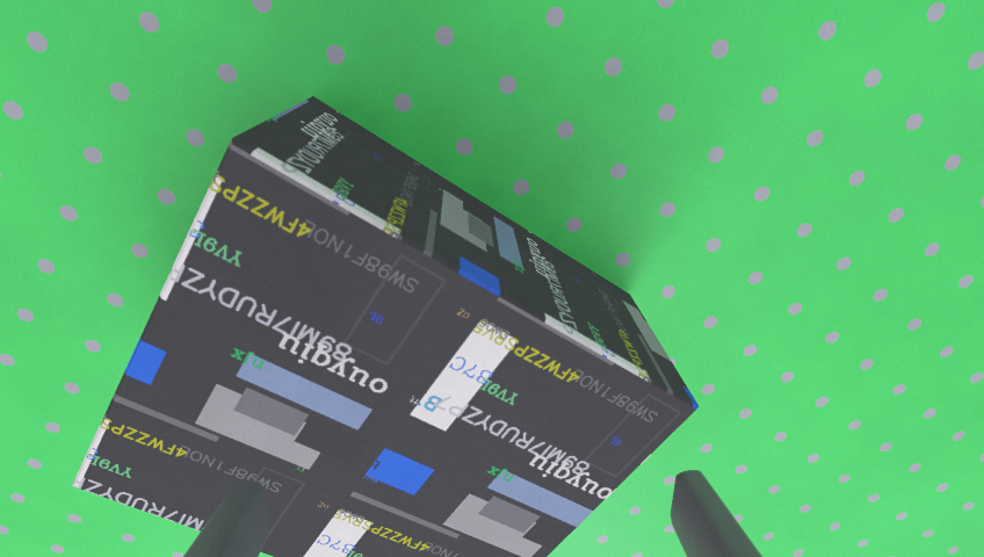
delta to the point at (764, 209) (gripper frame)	Right by 10 centimetres; up by 4 centimetres; forward by 9 centimetres
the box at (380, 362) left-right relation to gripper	Left
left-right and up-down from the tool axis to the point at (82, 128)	Left by 12 centimetres; up by 7 centimetres
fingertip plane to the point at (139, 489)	3 centimetres
